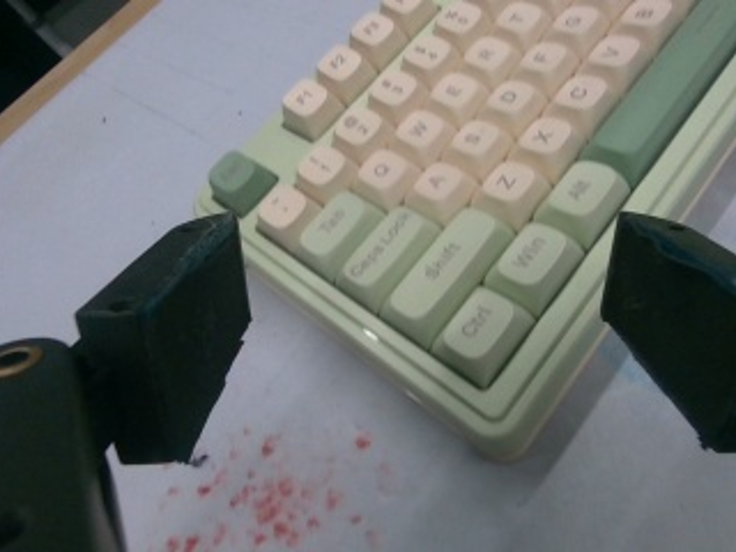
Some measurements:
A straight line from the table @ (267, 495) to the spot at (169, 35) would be 0.307 meters long.
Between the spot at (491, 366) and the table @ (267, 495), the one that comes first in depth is the spot at (491, 366).
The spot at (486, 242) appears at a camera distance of 0.134 meters.
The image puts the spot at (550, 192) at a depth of 0.140 meters.
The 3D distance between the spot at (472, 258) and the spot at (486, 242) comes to 0.006 meters.
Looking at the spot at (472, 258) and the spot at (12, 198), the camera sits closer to the spot at (472, 258).
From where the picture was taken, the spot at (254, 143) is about 0.192 meters away.
